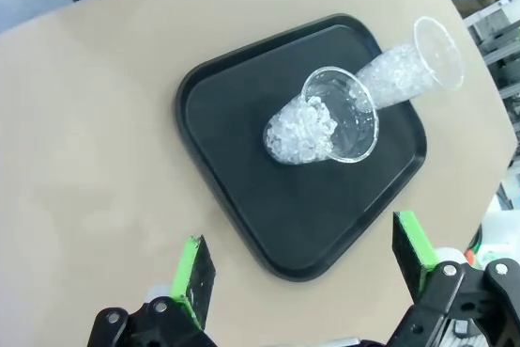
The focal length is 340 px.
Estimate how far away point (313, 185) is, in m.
0.41
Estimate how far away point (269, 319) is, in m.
0.34
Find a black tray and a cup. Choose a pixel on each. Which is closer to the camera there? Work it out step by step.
Black tray: pixel (298, 215), depth ≈ 39.0 cm
Cup: pixel (340, 104), depth ≈ 34.3 cm
Depths: 34.3 < 39.0
Closer to the camera: cup
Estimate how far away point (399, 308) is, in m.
0.45
